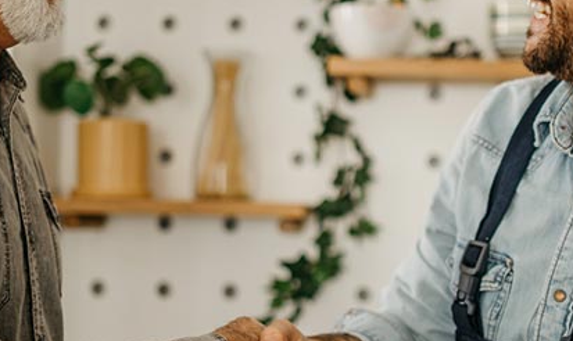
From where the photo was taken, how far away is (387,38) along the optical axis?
2846mm

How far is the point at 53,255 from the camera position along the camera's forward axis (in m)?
1.61

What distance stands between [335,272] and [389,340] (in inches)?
46.2

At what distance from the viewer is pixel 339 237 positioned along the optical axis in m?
3.08

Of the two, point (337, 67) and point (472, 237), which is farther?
point (337, 67)

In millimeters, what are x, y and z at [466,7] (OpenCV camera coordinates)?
(450, -408, 3049)

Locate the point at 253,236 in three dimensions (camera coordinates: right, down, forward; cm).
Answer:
(-8, 17, 311)

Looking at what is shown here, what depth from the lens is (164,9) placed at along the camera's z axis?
3.12 meters

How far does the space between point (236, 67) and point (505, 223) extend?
1.39 metres

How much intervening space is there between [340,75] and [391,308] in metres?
1.06

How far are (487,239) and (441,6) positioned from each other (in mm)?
1438

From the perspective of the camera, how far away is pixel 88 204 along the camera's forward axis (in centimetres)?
295

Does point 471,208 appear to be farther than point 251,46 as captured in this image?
No

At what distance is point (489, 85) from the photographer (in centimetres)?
303

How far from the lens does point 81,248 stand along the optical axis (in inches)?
124

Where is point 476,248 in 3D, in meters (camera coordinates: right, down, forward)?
(0.26, 0.11, 1.71)

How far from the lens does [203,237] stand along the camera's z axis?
312 cm

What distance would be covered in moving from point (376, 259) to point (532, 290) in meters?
1.43

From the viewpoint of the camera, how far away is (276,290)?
3.01m

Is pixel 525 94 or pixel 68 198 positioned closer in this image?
pixel 525 94

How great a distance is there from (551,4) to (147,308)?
1.72 metres
